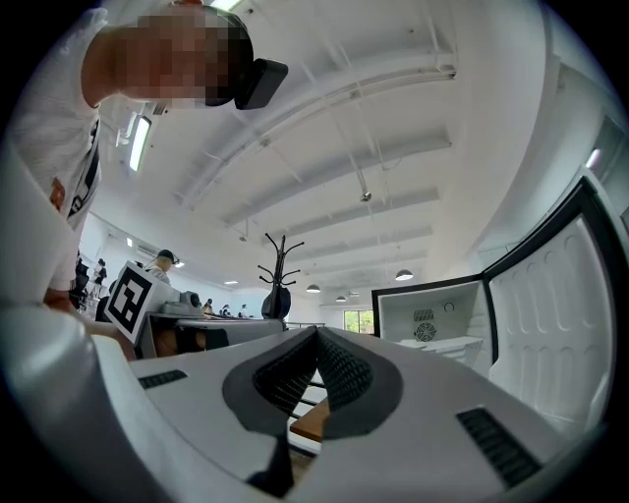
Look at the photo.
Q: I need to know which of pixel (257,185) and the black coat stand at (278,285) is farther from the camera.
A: pixel (257,185)
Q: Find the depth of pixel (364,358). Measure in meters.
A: 0.06 m
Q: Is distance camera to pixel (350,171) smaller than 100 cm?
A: no
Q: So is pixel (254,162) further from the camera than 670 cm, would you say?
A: no
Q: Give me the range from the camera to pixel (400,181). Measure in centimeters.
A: 302 cm
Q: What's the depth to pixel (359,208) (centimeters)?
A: 394 cm
